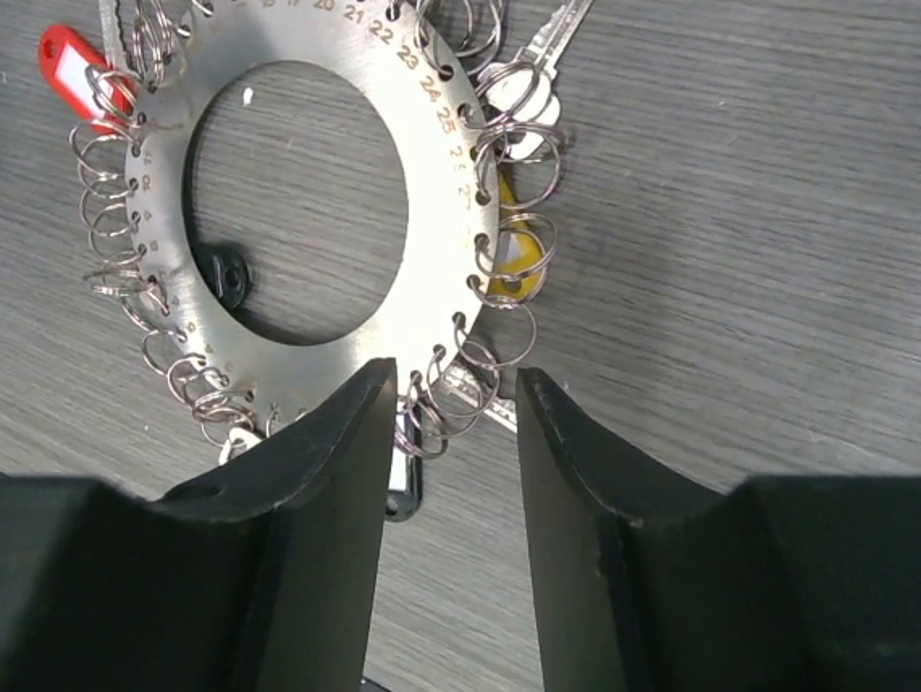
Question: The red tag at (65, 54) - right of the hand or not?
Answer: No.

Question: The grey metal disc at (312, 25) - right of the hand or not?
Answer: No.

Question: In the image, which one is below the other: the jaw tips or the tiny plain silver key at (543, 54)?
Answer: In the image, the jaw tips are below the tiny plain silver key at (543, 54).

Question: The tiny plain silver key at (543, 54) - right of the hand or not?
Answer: Yes.

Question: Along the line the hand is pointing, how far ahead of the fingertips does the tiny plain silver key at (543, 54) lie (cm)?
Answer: 7.2 cm.

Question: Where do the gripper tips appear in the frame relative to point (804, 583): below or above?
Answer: In the frame, the gripper tips are above point (804, 583).

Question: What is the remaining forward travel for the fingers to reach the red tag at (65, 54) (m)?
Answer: Still 0.125 m.

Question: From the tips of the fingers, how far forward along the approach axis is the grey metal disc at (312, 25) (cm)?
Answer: The grey metal disc at (312, 25) is 9.7 cm ahead.

